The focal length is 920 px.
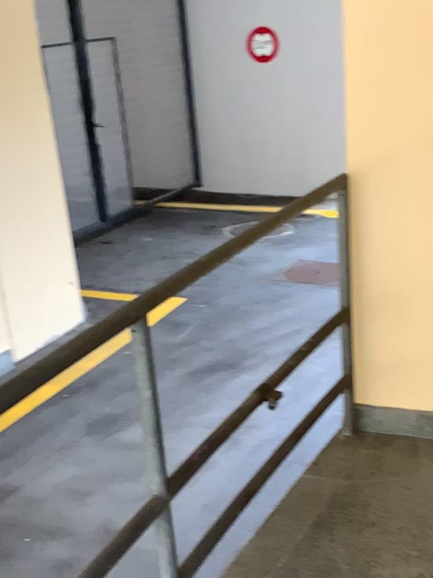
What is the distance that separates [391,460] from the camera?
10.2 ft

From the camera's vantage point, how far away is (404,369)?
3234 millimetres

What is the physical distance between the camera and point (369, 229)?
310cm

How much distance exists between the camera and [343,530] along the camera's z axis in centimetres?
270

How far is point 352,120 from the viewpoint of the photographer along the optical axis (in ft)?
9.95

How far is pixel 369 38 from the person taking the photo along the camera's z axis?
2929 mm

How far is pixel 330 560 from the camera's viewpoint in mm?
2545

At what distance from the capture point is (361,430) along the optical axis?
10.9 feet

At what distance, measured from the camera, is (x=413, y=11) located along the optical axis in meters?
2.86
